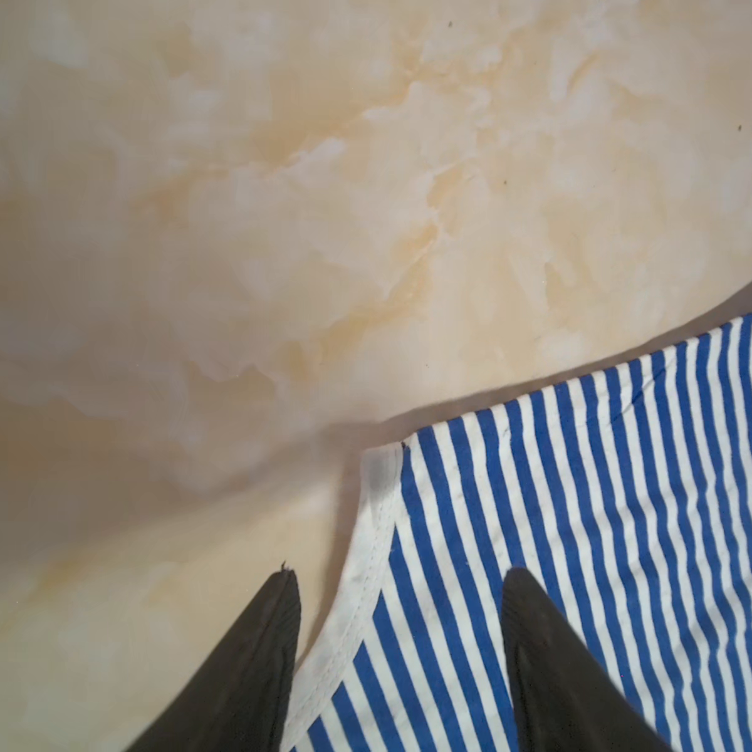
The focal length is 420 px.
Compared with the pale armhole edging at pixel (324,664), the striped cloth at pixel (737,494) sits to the right in the photo.
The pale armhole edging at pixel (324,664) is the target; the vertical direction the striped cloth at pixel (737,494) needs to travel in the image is down.
